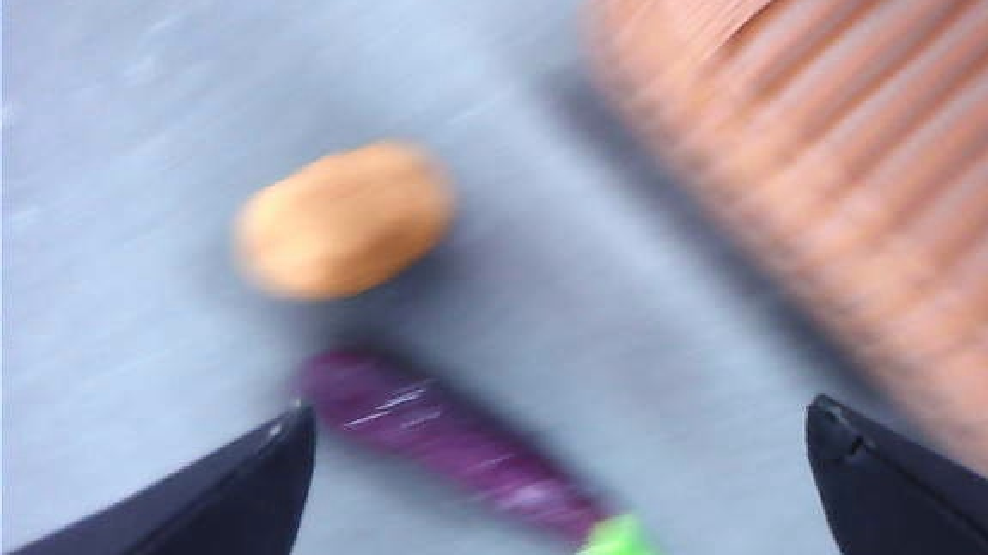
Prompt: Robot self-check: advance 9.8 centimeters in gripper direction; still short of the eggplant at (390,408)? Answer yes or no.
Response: Yes

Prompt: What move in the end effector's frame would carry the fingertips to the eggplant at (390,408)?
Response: Left: 7.0 centimeters / down: 9.4 centimeters / forward: 16.4 centimeters

